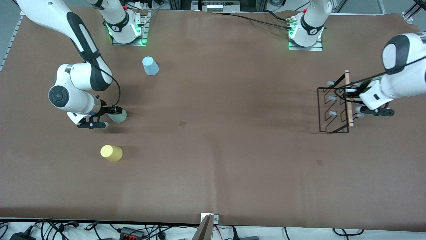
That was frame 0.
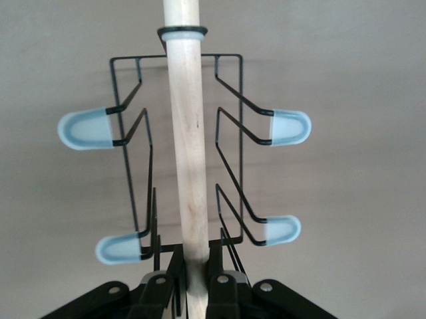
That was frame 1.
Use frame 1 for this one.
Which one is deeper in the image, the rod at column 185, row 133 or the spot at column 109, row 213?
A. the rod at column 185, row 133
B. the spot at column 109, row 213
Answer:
B
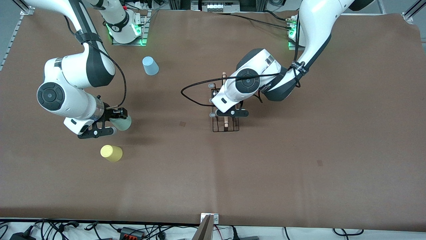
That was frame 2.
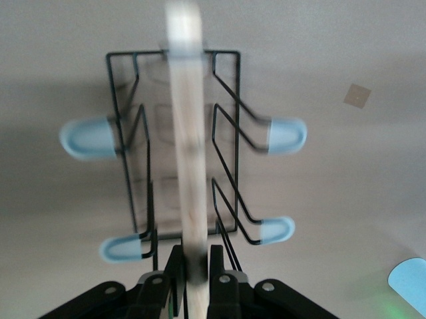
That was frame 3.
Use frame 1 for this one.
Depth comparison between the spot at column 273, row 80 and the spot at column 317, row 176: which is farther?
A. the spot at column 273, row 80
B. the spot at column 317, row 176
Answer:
B
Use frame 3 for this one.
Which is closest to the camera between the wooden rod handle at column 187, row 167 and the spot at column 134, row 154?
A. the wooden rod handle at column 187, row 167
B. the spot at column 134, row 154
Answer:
A
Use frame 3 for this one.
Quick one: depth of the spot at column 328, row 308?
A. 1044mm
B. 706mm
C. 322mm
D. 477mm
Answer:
D
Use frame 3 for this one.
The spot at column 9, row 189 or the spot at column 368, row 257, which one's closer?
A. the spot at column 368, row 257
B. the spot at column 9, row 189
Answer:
B
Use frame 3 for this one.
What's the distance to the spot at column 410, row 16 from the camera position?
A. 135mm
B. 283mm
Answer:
B
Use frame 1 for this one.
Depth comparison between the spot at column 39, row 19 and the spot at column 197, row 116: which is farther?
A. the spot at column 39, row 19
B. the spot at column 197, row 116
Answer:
A
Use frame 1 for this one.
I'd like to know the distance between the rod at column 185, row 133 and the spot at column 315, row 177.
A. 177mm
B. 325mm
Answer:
B
